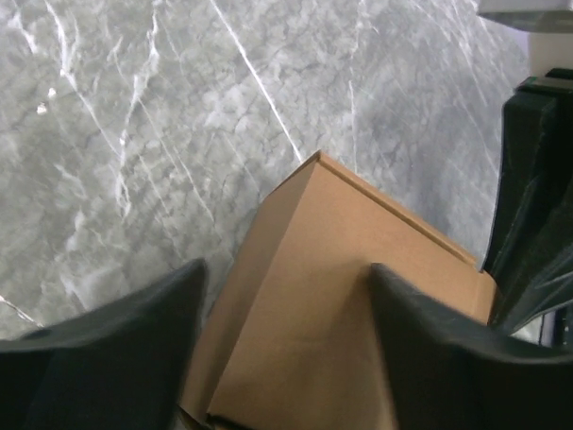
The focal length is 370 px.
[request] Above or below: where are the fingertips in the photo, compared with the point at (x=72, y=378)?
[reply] In the photo, the fingertips are above the point at (x=72, y=378).
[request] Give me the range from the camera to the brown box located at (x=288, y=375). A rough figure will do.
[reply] It's 12 centimetres away.
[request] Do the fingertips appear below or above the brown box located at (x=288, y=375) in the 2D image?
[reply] In the 2D image, the fingertips are above the brown box located at (x=288, y=375).
